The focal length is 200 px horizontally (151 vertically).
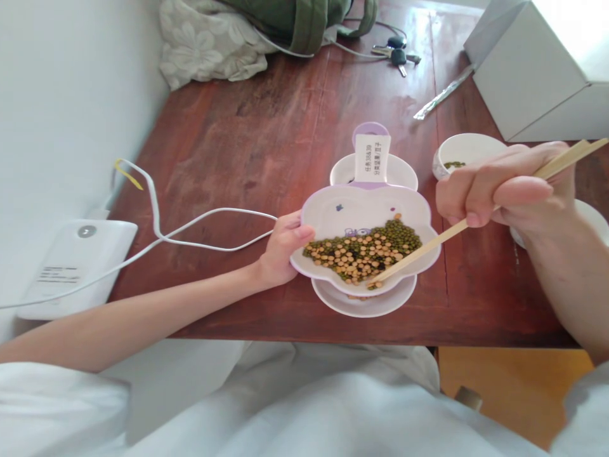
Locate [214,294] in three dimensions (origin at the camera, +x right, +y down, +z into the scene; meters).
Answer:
(-0.093, 0.095, 0.246)

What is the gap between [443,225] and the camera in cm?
27.7

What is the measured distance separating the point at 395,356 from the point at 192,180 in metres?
0.523

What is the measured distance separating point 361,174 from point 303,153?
0.208 metres

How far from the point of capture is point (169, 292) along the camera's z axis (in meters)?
0.252

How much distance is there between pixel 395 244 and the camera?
0.207 m

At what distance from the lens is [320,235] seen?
218 millimetres

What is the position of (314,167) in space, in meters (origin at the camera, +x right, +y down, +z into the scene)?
(0.018, -0.132, 0.329)

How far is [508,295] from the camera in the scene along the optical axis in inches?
9.31

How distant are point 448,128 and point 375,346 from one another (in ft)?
1.874

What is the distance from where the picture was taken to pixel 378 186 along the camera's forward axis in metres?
0.166

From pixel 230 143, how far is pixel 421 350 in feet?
2.067

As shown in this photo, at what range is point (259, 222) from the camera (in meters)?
0.308

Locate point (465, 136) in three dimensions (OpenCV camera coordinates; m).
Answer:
(0.235, -0.181, 0.250)

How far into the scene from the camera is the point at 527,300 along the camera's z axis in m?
0.231

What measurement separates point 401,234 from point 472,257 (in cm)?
16.1

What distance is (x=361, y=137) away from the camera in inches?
6.18
